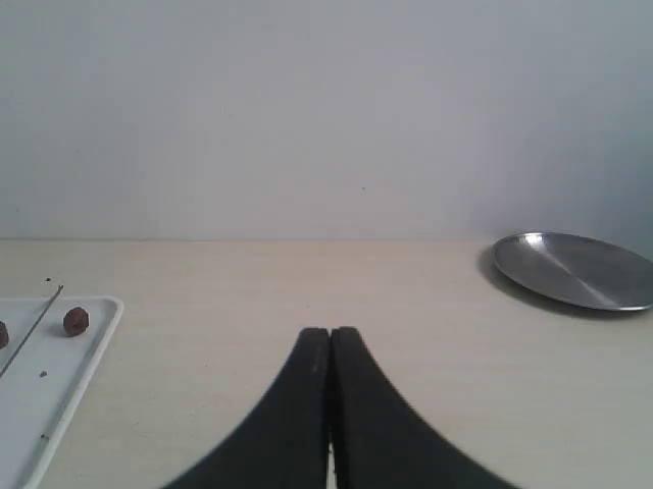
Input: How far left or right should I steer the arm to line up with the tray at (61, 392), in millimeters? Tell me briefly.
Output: Measured left/right from the fingertips, the tray at (61, 392) sits 206 millimeters to the left.
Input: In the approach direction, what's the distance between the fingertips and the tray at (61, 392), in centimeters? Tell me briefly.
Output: The approach depth from the fingertips to the tray at (61, 392) is about 22.9 centimeters.
